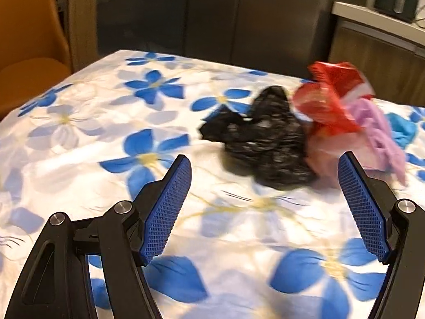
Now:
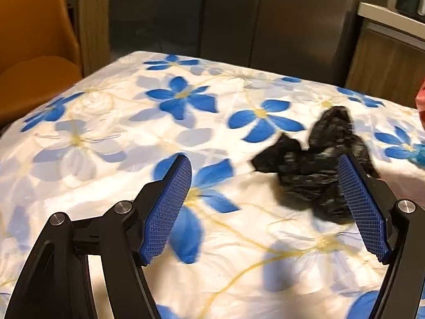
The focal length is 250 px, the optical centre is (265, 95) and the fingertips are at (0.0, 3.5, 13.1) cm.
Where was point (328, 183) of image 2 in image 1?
[264, 150]
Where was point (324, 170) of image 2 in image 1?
[260, 138]
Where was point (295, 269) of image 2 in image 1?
[231, 222]
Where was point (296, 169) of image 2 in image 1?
[237, 138]
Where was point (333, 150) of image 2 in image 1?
[268, 122]
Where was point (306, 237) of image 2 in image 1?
[245, 197]
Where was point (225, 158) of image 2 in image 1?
[184, 133]
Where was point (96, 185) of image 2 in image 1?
[77, 151]
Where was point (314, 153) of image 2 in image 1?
[252, 124]
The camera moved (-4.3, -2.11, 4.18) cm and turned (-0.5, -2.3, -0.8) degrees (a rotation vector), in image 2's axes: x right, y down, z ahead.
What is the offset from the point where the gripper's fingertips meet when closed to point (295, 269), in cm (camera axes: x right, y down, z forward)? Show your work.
In image 1: (231, 222)
Lens distortion: too large to triangulate
Depth: about 14.1 cm
Right of the camera: about 2.1 cm
Down from the camera: about 12.1 cm
Offset = (right, down, depth) - fingertips = (2.1, 12.1, 14.1) - (0.0, 3.5, 13.1) = (2.1, 8.6, 1.0) cm
Between the fingers? no
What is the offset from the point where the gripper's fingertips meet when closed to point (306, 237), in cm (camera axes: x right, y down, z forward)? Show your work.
In image 1: (245, 197)
Lens distortion: too large to triangulate
Depth: about 17.0 cm
Right of the camera: about 3.2 cm
Down from the camera: about 11.1 cm
Offset = (right, down, depth) - fingertips = (3.2, 11.1, 17.0) - (0.0, 3.5, 13.1) = (3.2, 7.6, 3.9) cm
Between the fingers? no
